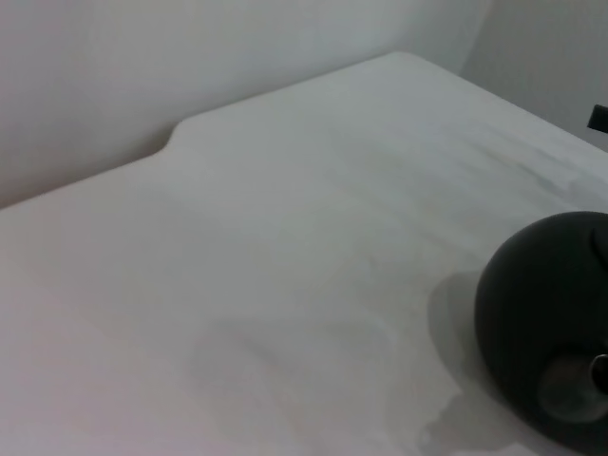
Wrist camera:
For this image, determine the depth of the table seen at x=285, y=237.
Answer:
The camera is 14.3 inches from the table seen at x=285, y=237.
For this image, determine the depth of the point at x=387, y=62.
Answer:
The camera is 26.4 inches from the point at x=387, y=62.
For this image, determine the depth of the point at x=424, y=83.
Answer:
The camera is 25.4 inches from the point at x=424, y=83.
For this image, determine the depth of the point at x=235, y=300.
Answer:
The camera is 12.1 inches from the point at x=235, y=300.
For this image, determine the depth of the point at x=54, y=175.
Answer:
The camera is 14.3 inches from the point at x=54, y=175.
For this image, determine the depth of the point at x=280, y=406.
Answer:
The camera is 10.4 inches from the point at x=280, y=406.
